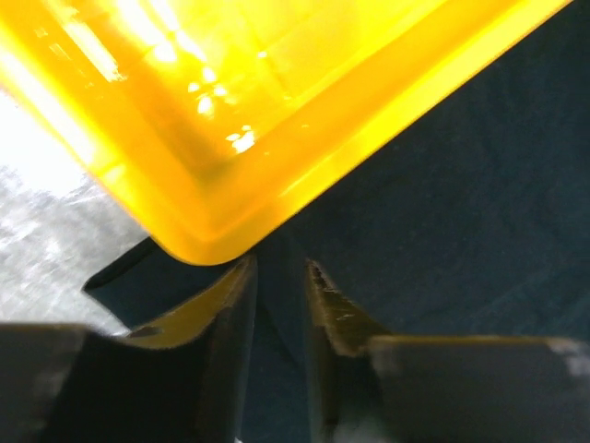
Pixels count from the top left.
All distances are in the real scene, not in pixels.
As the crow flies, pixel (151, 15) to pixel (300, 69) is 6.8 centimeters.
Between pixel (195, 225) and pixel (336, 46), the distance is 11.3 centimeters.
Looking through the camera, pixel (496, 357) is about 3.2 centimeters away.
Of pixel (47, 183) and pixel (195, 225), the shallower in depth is pixel (195, 225).
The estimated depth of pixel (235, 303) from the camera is 10.0 centimeters.
